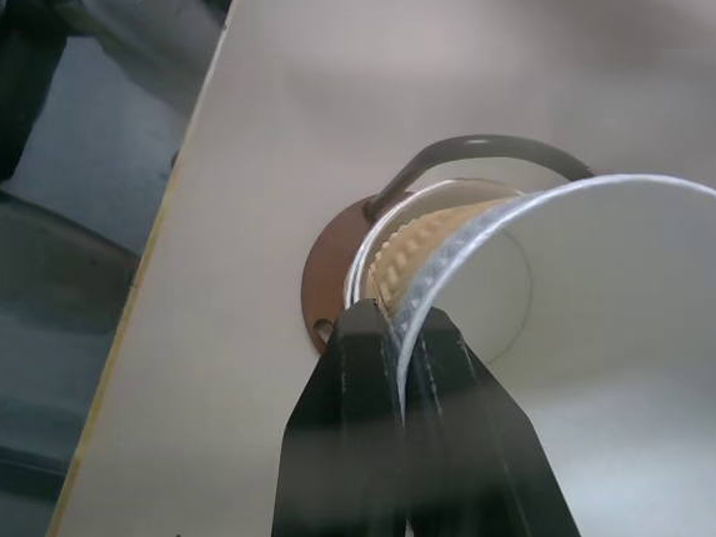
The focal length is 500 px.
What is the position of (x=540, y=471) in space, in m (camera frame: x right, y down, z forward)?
(0.022, 0.025, 0.061)

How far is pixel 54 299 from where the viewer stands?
0.374 m

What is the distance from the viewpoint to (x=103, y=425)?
0.232 meters

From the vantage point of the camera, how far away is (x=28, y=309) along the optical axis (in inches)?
14.09

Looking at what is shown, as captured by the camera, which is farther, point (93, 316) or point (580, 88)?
point (93, 316)

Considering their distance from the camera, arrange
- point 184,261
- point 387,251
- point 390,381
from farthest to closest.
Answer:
point 184,261
point 387,251
point 390,381

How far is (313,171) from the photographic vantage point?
0.813 ft

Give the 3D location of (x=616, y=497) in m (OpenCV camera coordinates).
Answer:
(0.053, 0.047, 0.102)

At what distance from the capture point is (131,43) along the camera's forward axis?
389 mm

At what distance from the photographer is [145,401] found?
0.769ft

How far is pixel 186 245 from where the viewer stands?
0.238 metres

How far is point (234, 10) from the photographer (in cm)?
24.7

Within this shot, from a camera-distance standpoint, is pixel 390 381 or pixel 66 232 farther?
pixel 66 232

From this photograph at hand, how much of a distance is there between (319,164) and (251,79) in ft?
0.180

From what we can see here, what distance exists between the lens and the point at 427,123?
257mm

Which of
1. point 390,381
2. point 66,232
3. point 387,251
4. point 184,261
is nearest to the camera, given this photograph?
point 390,381

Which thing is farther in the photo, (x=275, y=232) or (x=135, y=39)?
(x=135, y=39)

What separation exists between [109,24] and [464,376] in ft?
1.321

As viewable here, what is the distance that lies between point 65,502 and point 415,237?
233 millimetres

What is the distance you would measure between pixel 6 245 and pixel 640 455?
38.0 centimetres

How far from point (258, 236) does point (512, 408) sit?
7.62 inches

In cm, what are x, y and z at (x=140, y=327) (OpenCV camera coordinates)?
(-10.6, 2.9, 23.5)

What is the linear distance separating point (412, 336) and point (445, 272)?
11 mm
